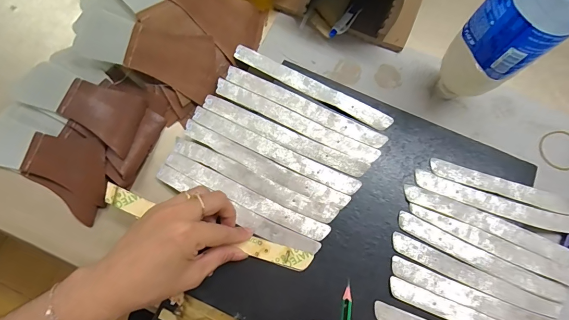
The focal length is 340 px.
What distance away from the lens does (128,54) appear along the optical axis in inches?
14.13

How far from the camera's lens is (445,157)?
0.36 meters

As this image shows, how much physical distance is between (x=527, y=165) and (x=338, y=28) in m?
0.26

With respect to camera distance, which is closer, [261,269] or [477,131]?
[261,269]

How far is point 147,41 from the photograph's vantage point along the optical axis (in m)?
0.36

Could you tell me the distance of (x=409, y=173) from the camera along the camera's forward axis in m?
0.35

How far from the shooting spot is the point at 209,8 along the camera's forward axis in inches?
14.99

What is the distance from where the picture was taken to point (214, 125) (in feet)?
1.20

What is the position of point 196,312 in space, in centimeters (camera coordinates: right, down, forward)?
(-8.5, 14.7, 32.3)

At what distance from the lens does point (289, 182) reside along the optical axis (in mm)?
348

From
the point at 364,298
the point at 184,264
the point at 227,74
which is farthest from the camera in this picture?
the point at 227,74

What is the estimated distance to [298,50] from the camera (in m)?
0.41

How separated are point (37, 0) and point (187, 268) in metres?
0.39

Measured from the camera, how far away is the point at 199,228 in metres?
0.28

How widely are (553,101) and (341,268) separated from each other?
1.050 ft

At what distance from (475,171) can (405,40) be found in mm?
172

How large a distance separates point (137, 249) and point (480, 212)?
0.33m

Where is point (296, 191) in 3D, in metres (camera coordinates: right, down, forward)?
(0.013, 0.032, 0.347)

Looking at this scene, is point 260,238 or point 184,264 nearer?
point 184,264

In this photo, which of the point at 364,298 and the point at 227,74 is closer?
the point at 364,298

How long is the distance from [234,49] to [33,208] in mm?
283

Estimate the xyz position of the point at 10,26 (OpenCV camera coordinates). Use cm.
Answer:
(-33.0, -16.0, 40.6)

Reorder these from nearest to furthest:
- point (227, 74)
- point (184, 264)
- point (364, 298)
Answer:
point (184, 264) < point (364, 298) < point (227, 74)
